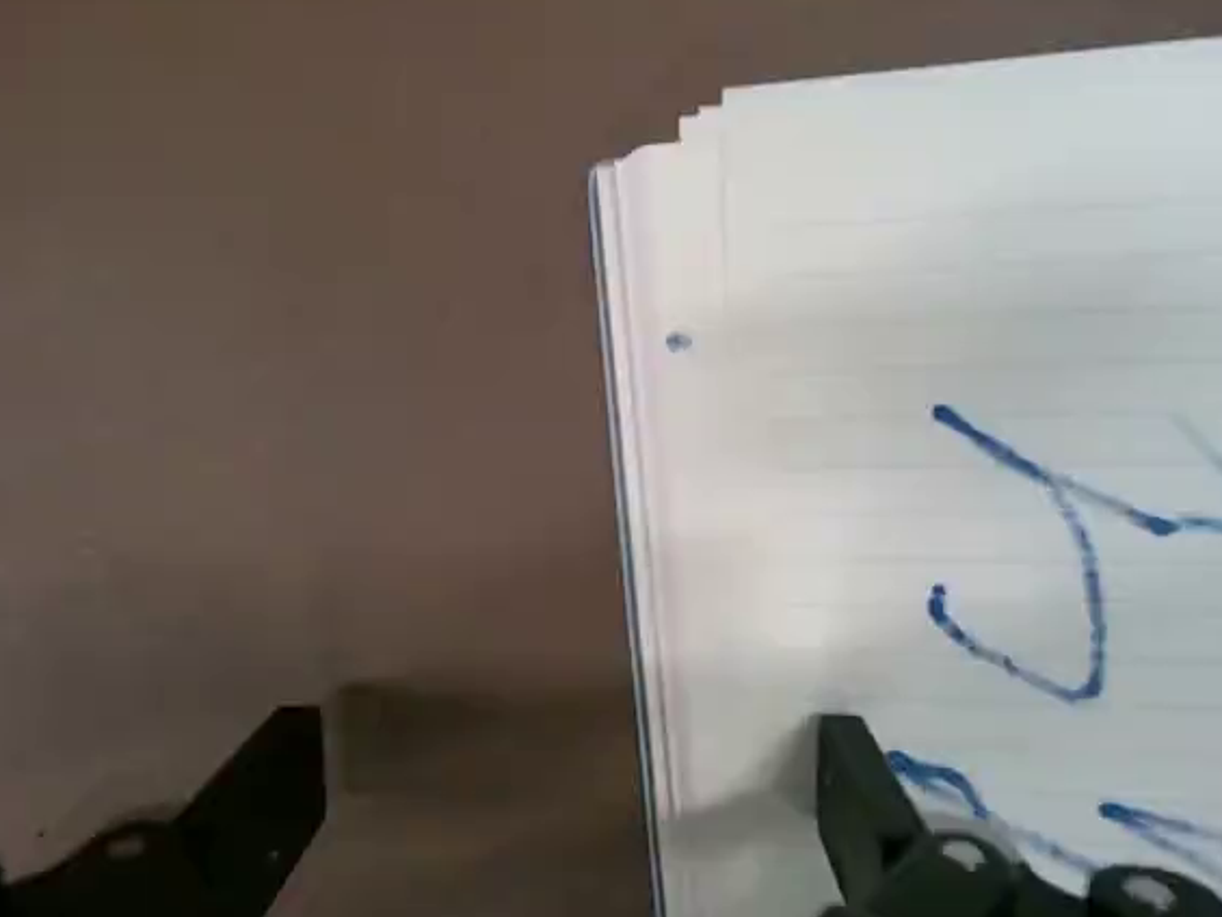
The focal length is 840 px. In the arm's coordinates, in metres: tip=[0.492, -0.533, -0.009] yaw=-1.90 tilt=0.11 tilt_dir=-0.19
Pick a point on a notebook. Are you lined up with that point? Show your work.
Notebook: pixel (957, 329)
Spot straight below the gripper: (573, 723)
Gap right in the image ≈ 0.065 m
Gap up in the image ≈ 0.071 m
Image right, in the arm's axes = (cos(yaw), sin(yaw)) = (cos(-1.90), sin(-1.90)) = (-0.323, -0.946)
Image up, in the arm's axes = (-sin(yaw), cos(yaw)) = (0.946, -0.323)
Move = gap right × image right + gap up × image up = 0.065 × (-0.323, -0.946) + 0.071 × (0.946, -0.323) = (0.046, -0.084) m
New position = tip + move = (0.492, -0.533) + (0.046, -0.084) = (0.538, -0.617) m
Distance to move = √(0.046² + (-0.084)²) = 0.096 m
Lined up (within 0.02 m)? 0.096 ≥ 0.02, so no
